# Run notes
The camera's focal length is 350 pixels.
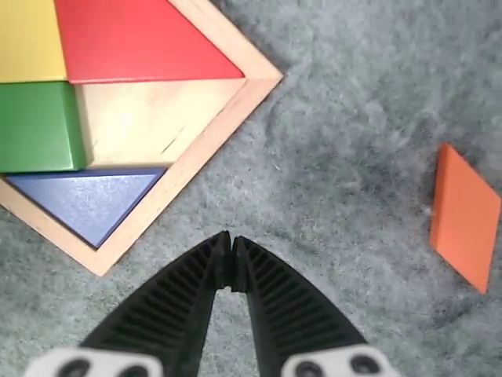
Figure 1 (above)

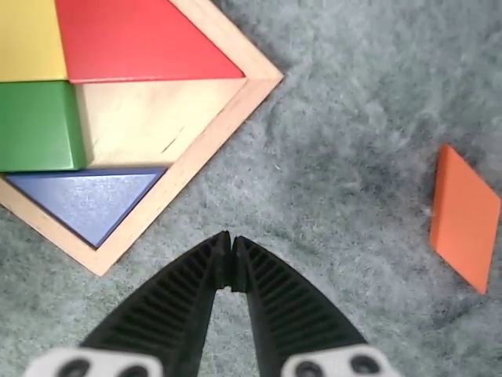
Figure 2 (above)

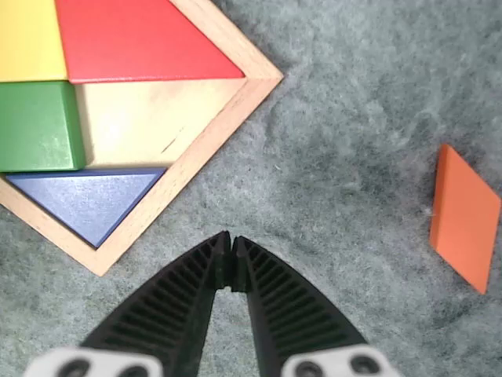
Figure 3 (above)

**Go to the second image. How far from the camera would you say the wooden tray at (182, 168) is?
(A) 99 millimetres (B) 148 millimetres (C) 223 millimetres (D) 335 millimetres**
B

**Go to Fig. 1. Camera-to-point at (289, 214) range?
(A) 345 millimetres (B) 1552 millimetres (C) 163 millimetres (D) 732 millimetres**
C

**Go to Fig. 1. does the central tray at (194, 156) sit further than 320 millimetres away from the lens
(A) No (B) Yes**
A

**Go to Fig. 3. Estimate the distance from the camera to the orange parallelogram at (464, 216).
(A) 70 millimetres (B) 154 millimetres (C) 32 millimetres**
B

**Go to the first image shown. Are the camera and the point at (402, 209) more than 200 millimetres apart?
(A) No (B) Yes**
A

